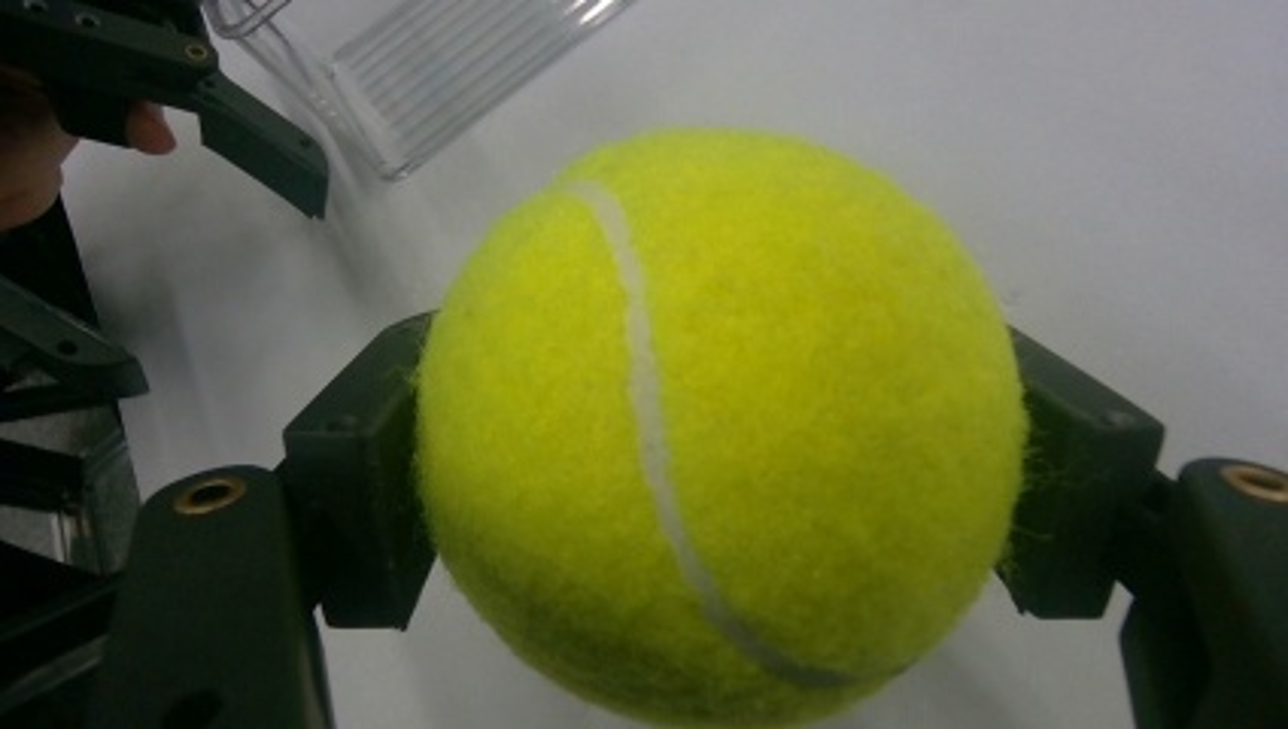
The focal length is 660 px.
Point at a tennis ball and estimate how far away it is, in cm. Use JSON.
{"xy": [715, 426], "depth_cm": 5.6}
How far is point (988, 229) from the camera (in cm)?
17.0
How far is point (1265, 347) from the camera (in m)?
0.140
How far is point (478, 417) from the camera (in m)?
0.063
